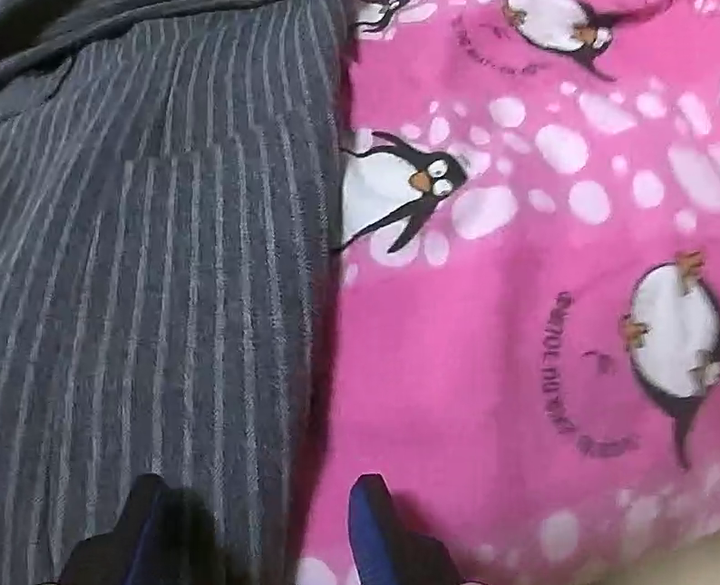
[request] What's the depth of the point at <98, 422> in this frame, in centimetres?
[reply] 13.0 centimeters.
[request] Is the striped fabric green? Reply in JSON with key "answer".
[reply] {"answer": "no"}
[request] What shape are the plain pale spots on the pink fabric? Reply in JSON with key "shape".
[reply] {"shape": "oval"}
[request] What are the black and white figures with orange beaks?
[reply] They are cartoon penguins printed on the fabric.
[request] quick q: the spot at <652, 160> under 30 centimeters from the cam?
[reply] Yes.
